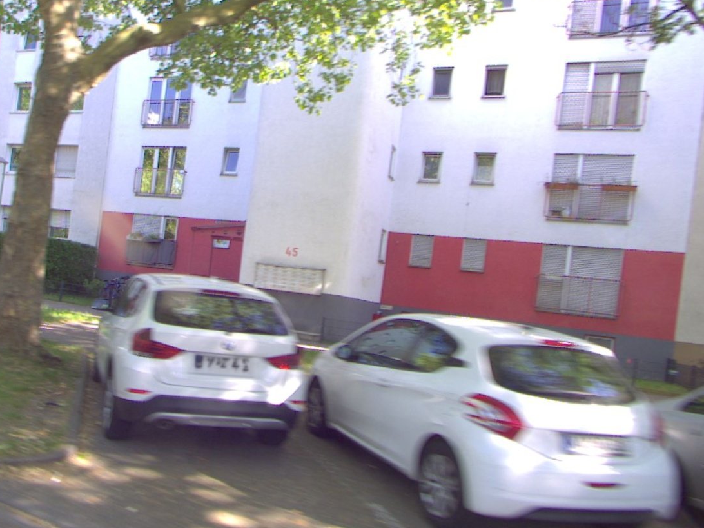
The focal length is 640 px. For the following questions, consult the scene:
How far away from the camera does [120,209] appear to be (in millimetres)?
25732

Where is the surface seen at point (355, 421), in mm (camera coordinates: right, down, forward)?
(27, 1427, 5972)

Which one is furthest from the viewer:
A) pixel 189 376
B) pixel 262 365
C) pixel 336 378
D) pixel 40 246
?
pixel 40 246

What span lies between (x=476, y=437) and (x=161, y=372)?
249 cm

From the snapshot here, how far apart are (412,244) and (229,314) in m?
15.9

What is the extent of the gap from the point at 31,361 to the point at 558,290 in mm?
17069

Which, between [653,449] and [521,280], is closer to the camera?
[653,449]

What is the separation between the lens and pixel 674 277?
20.2 meters

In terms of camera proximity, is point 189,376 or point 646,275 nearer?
point 189,376

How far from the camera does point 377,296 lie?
2189cm

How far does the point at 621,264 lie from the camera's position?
20634 millimetres

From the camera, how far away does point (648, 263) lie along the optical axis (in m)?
20.4

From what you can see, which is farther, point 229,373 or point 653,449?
point 229,373

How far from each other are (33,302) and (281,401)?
4059 millimetres

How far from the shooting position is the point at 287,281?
1868 centimetres

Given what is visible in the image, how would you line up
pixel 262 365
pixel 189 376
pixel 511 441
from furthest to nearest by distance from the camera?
pixel 262 365, pixel 189 376, pixel 511 441

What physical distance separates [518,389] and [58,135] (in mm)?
6184

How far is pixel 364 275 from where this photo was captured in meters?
20.0

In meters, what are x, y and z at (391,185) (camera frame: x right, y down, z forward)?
(1.28, -2.53, 22.32)

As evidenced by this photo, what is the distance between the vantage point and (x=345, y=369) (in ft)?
21.1

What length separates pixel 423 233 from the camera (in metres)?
22.3

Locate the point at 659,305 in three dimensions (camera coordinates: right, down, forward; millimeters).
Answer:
(8872, 1214, 20237)

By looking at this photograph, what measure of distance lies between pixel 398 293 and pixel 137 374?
17.6 meters
